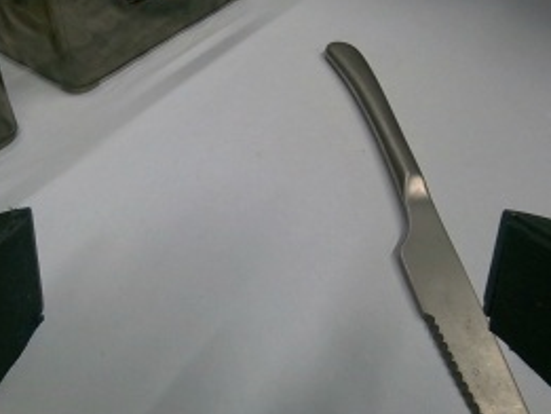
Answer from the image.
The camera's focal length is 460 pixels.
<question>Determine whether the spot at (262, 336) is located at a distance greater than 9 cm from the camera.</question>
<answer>Yes.</answer>
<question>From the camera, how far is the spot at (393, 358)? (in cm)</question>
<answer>15.2 cm.</answer>
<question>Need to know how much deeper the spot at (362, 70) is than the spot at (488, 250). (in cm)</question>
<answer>5.6 cm.</answer>
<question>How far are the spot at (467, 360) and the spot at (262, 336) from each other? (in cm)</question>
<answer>6.5 cm.</answer>
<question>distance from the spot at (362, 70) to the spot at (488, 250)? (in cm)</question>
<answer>11.1 cm.</answer>
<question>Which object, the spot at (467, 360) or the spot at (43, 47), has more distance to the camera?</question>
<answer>The spot at (43, 47).</answer>
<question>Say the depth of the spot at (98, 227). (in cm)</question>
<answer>16.7 cm.</answer>
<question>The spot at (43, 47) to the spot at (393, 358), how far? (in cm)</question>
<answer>19.6 cm.</answer>
